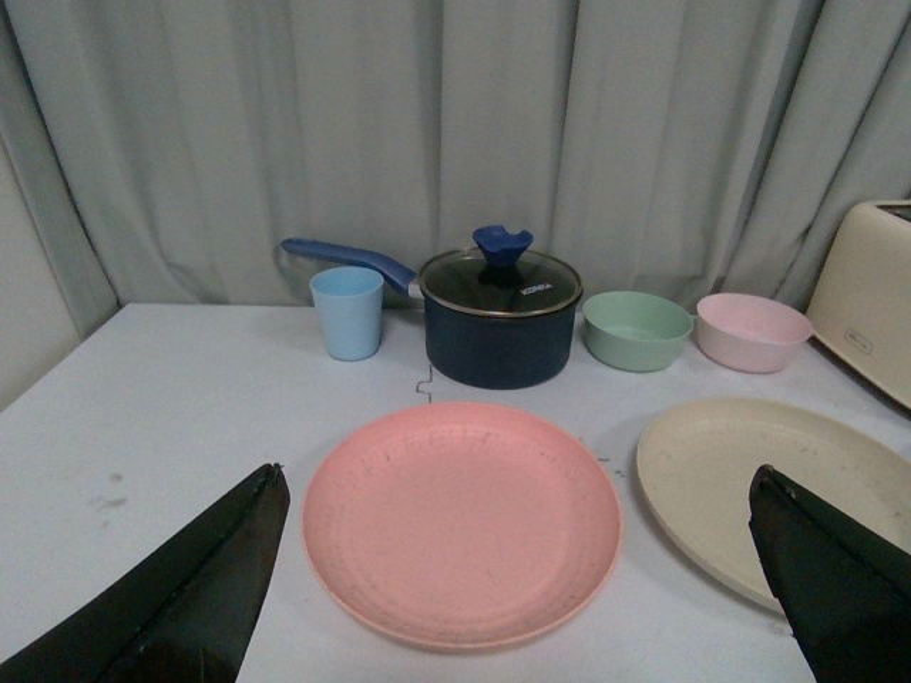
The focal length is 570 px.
If a printed copy of the photo were rotated by 180 degrees twice, where would the beige plate @ <719, 477> be, right or left?
Right.

From the middle of the image, which direction, left or right, should a sideways sweep go so that it reaches the border having never met the beige plate @ <719, 477>?
Left.

